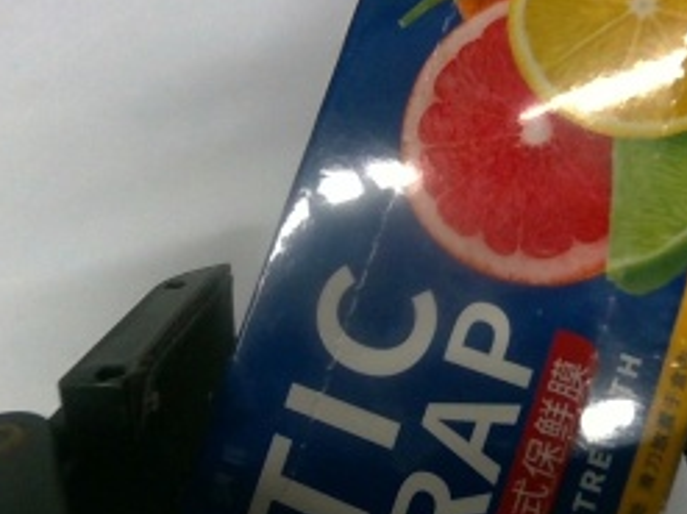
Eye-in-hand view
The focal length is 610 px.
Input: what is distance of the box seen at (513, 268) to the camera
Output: Roughly 6.8 cm from the viewpoint.
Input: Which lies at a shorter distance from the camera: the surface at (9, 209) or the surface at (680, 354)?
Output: The surface at (680, 354) sits closer.
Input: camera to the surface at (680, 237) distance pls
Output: Close to 6.5 cm.
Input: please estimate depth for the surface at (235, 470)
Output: Close to 6.9 cm.
